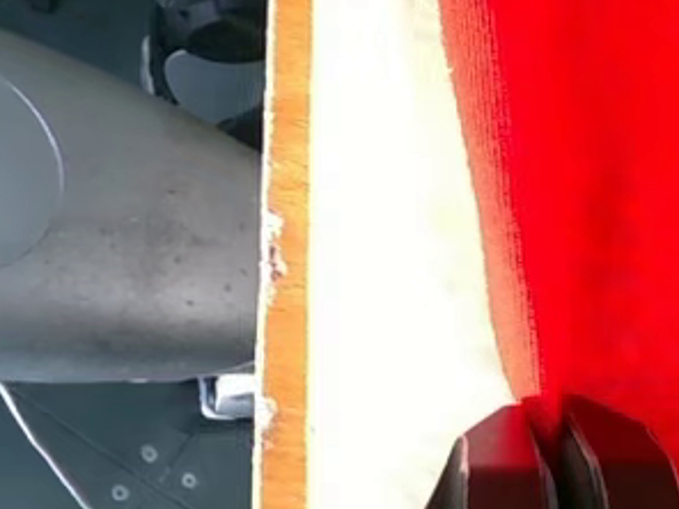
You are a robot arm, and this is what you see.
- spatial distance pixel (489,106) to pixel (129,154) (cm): 19.4
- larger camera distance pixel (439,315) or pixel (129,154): pixel (129,154)
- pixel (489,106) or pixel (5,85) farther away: pixel (5,85)
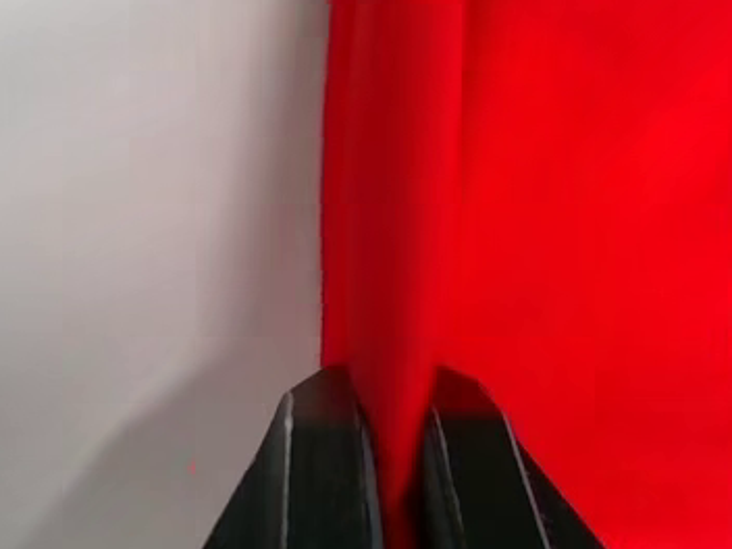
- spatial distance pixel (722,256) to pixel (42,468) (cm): 10.4
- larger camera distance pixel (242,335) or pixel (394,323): pixel (242,335)
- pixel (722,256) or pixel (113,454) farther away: pixel (722,256)
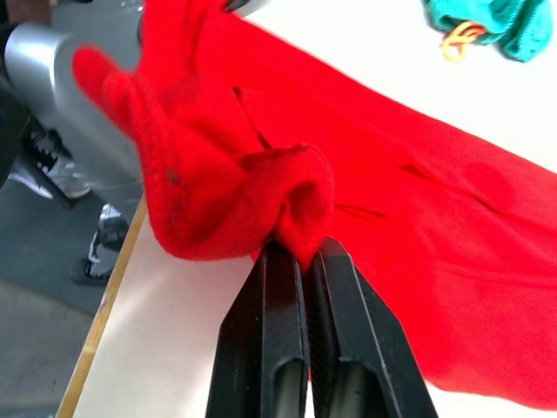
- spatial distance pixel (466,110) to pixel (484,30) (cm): 10.4
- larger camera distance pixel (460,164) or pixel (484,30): pixel (484,30)
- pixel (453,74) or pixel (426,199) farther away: pixel (453,74)
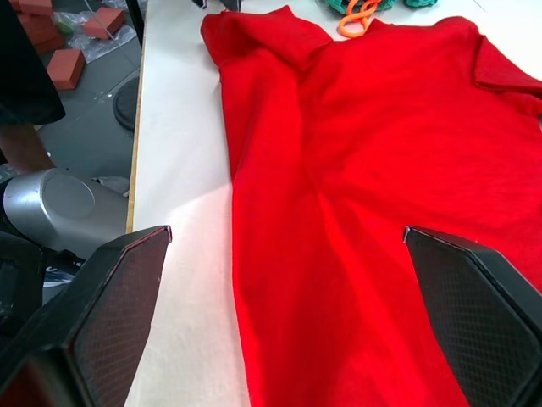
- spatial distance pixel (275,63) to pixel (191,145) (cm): 10.1
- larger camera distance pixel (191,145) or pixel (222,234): pixel (191,145)
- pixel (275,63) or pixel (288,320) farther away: pixel (275,63)
